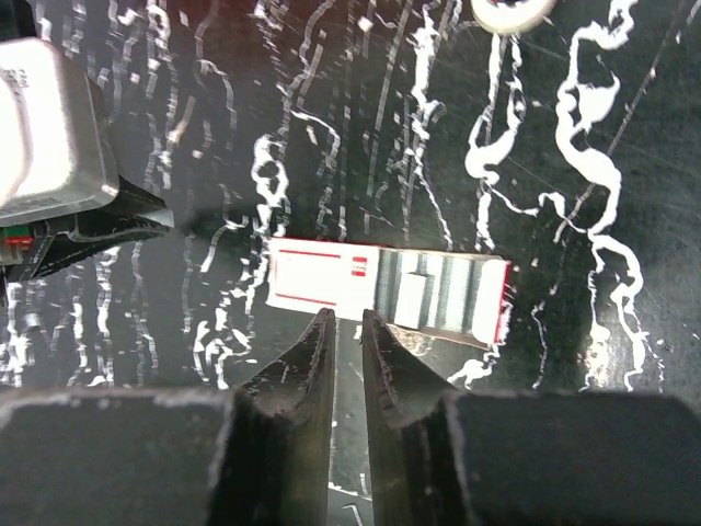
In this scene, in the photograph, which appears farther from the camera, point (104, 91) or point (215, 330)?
point (104, 91)

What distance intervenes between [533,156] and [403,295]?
8.8cm

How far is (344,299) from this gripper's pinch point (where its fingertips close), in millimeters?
74

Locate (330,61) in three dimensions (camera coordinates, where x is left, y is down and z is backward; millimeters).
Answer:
(14, -116, -240)

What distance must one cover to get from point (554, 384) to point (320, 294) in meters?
0.121

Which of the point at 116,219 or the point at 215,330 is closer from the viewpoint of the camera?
the point at 116,219

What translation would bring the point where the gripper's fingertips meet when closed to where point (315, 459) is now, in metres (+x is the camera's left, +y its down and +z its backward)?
(0.005, 0.016, 0.071)

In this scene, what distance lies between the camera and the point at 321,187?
0.243 meters

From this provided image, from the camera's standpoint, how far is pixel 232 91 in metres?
0.272

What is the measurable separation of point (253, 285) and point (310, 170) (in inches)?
3.10

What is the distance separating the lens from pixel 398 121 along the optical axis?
22.2 cm

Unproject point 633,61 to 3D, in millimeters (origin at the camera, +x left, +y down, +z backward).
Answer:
(-115, -85, -175)

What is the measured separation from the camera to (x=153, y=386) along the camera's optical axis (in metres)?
0.307

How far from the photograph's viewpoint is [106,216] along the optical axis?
0.701 ft

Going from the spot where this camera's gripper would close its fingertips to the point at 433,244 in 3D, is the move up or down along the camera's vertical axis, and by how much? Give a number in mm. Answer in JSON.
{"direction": "up", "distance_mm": 31}

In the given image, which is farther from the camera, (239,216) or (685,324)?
(239,216)

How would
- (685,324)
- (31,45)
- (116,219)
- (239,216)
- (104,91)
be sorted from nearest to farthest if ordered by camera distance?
(31,45)
(685,324)
(116,219)
(239,216)
(104,91)

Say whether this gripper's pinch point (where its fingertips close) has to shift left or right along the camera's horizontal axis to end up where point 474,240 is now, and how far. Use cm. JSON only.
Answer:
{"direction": "right", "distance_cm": 5.9}

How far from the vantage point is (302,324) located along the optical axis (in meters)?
0.249

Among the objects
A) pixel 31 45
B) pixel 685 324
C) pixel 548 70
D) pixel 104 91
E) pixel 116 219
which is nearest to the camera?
pixel 31 45

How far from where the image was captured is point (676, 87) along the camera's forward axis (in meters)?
0.169

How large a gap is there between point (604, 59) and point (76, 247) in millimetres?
269

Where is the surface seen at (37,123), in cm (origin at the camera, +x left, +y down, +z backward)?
(7.8, -3.6, -10.5)

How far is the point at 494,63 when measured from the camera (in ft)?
0.656

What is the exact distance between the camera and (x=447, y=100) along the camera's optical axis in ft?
0.689

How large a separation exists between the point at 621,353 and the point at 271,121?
8.65 inches

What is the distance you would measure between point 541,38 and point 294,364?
18.4 cm
